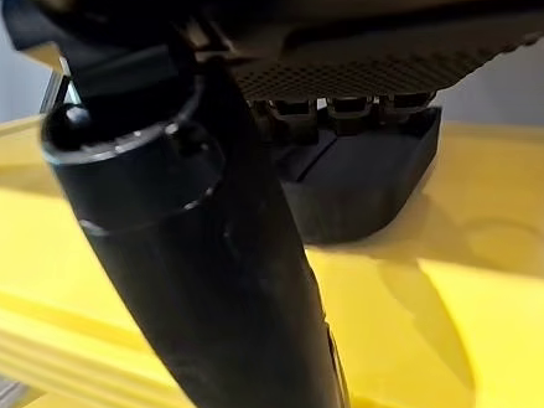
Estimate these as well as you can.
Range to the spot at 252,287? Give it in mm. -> 66 mm
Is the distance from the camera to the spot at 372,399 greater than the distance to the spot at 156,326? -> yep
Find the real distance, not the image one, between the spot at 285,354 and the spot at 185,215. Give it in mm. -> 34 mm
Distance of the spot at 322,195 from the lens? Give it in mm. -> 193 mm
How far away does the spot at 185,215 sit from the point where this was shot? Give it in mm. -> 59 mm
